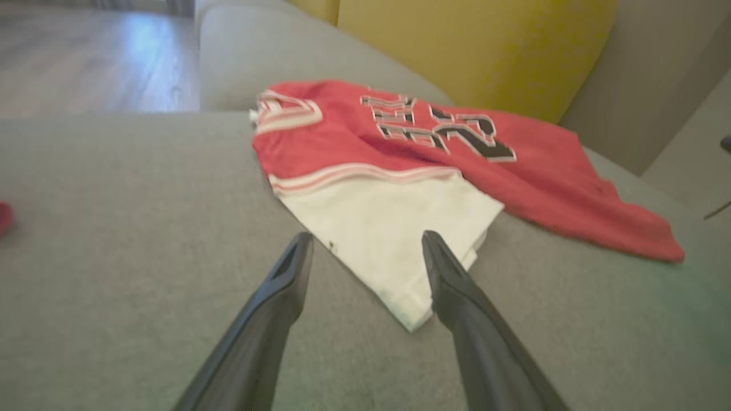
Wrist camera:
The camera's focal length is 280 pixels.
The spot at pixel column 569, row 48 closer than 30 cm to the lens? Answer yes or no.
No
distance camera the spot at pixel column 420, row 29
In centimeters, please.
83.2 cm
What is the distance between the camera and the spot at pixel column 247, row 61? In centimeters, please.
54.0 cm
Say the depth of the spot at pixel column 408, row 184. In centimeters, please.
22.4 cm
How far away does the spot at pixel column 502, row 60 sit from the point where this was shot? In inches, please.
24.5 in
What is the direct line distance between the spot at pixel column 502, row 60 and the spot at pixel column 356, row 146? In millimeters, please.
571 mm
